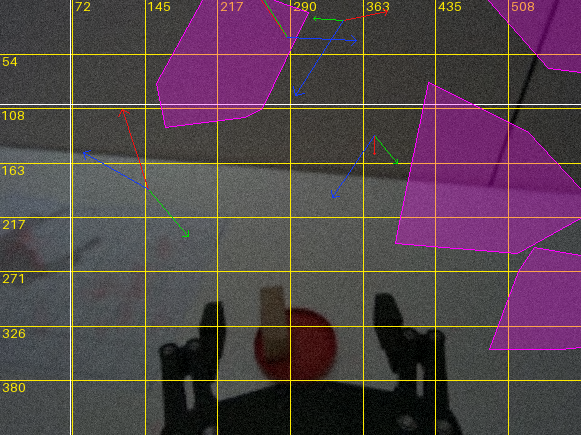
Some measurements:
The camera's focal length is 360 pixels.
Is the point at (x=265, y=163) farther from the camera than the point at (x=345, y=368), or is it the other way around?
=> the point at (x=265, y=163)
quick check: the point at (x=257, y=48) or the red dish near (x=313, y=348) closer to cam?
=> the red dish near (x=313, y=348)
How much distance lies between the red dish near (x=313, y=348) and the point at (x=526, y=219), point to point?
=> 29.4 centimetres
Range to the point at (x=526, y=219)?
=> 39.9 centimetres
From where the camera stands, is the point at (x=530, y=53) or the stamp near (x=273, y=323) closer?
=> the stamp near (x=273, y=323)
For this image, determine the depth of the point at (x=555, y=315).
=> 30.7 centimetres
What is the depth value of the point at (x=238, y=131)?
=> 46.3 centimetres
